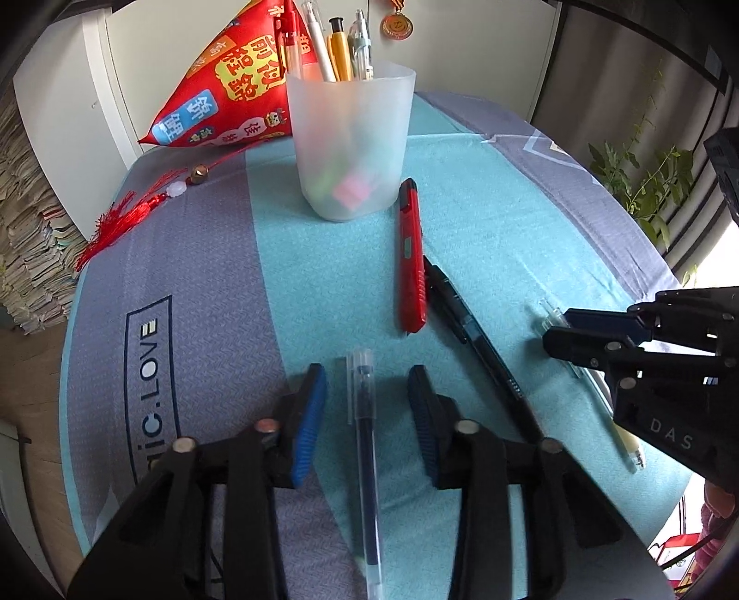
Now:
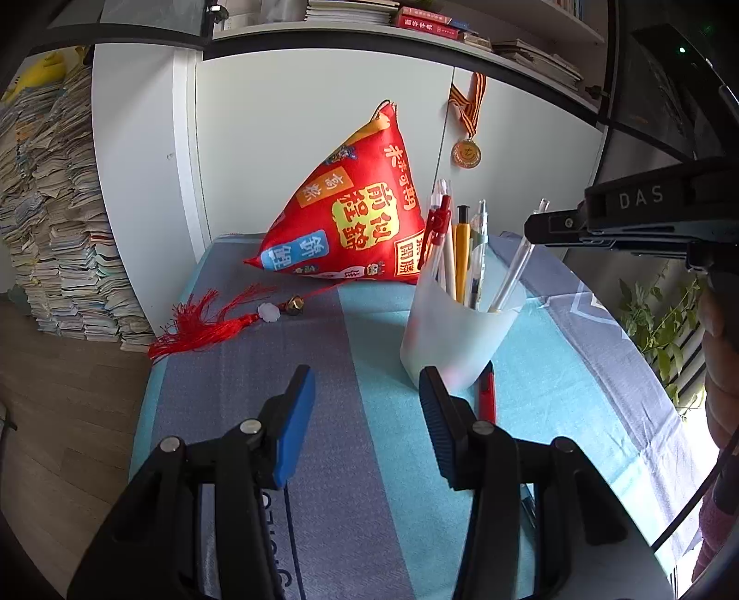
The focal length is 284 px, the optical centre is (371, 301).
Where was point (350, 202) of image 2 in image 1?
[233, 59]
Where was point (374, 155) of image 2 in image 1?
[258, 17]
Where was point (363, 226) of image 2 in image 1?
[249, 76]
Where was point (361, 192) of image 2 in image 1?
[244, 47]
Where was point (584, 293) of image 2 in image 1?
[540, 138]
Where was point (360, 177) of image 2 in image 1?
[243, 36]
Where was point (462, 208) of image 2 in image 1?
[334, 20]
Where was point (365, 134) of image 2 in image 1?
[251, 5]
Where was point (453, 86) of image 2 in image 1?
out of view
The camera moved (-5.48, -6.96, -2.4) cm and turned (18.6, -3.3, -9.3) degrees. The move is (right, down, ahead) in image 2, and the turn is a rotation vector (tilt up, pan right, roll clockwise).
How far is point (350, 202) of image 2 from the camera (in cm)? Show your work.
In image 1: (233, 59)
Lens distortion: too large to triangulate
Depth by eye ≈ 23.1 cm
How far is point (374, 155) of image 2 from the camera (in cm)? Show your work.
In image 1: (258, 17)
Lens distortion: too large to triangulate
Depth by eye ≈ 23.8 cm
